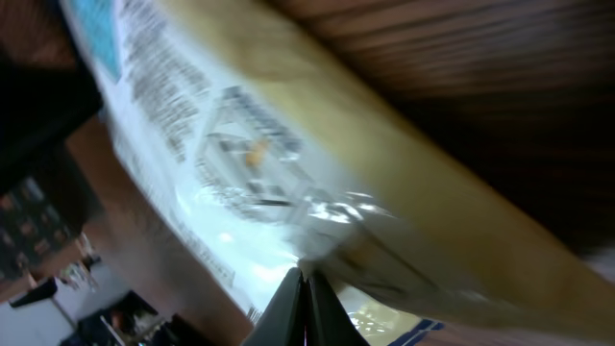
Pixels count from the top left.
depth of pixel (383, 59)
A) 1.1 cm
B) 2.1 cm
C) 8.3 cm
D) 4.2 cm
C)
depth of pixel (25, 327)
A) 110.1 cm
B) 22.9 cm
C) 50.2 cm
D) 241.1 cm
D)
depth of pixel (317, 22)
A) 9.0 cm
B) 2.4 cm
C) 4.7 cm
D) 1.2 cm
A)
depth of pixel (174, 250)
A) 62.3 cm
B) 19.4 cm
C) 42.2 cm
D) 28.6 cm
D)
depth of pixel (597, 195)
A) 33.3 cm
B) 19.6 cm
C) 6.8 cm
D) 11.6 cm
C)
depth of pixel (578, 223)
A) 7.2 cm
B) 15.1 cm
A)
